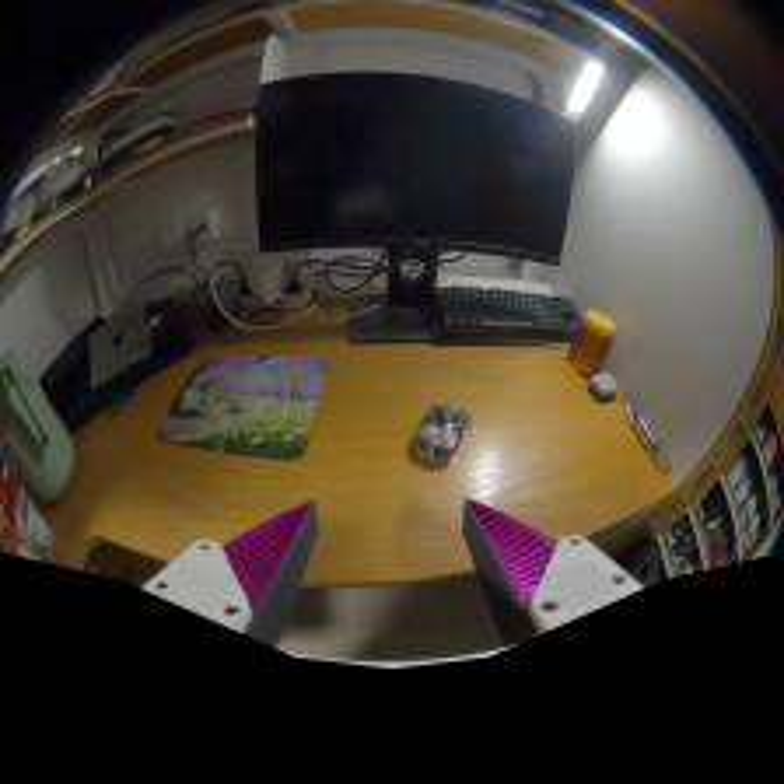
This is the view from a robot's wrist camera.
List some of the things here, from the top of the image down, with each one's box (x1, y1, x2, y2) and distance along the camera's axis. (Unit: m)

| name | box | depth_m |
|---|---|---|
| black computer monitor | [256, 74, 574, 340] | 0.383 |
| white power adapter | [245, 252, 312, 308] | 0.569 |
| black keyboard | [434, 287, 578, 343] | 0.564 |
| orange bottle | [567, 312, 616, 378] | 0.481 |
| floral mouse pad | [158, 354, 329, 458] | 0.437 |
| small white round object | [588, 374, 616, 402] | 0.475 |
| computer mouse | [413, 402, 469, 462] | 0.381 |

